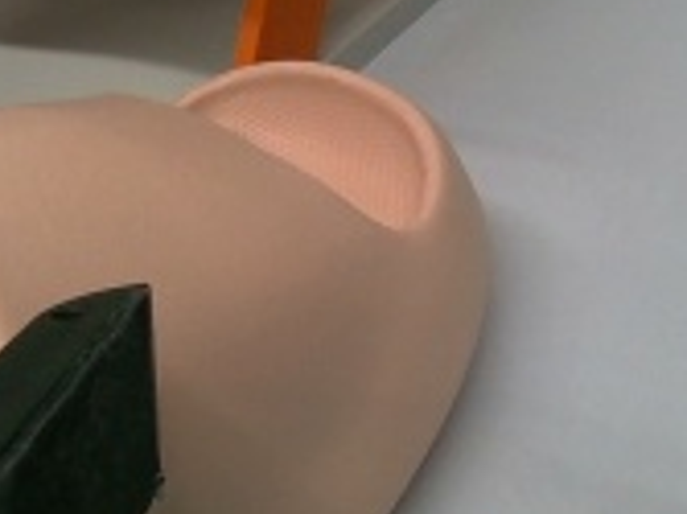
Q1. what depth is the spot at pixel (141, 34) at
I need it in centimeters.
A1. about 33.1 cm

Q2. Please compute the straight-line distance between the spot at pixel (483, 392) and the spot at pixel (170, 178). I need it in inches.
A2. about 3.2 in

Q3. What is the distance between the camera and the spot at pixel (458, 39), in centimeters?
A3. about 31.6 cm

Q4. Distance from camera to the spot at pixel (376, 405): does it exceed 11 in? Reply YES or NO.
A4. NO

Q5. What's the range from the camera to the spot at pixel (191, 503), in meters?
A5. about 0.102 m

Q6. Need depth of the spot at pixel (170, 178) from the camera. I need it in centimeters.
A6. about 14.4 cm

